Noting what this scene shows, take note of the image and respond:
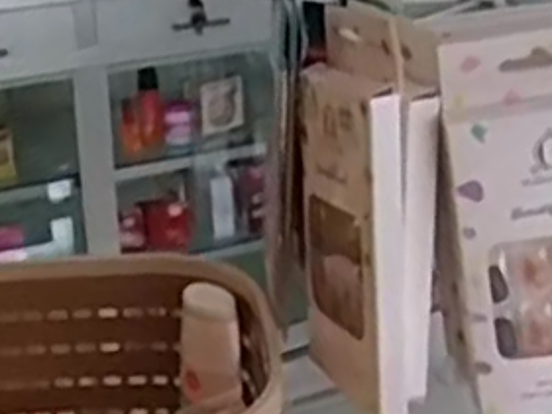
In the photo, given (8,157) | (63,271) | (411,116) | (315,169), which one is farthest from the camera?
(8,157)

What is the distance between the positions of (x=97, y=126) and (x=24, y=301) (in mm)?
1344

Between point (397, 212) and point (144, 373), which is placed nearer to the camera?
point (397, 212)

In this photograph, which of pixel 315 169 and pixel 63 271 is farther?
pixel 63 271

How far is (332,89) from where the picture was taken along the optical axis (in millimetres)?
431

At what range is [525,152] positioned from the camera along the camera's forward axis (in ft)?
1.328

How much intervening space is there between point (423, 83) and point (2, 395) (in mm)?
262

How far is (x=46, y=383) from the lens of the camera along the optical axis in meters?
0.555

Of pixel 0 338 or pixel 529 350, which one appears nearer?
pixel 529 350

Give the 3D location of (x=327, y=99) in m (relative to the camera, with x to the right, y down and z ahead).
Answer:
(0.019, -0.039, 0.435)

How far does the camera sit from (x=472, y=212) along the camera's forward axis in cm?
41.3

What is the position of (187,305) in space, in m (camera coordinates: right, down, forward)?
(-0.038, 0.043, 0.516)

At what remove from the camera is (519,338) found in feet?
1.427

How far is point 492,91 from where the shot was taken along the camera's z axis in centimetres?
41.8

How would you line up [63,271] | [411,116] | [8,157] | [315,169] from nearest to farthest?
[411,116], [315,169], [63,271], [8,157]

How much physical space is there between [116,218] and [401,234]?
1.550 metres

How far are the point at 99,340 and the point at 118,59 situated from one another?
134.1 cm

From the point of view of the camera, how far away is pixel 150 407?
0.563 meters

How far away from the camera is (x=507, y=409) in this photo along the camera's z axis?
435mm

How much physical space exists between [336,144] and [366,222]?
0.111ft

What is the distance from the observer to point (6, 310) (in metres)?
0.541

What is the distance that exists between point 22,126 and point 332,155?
1.935m

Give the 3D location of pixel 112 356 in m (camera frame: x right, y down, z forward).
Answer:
(-0.076, 0.070, 0.556)
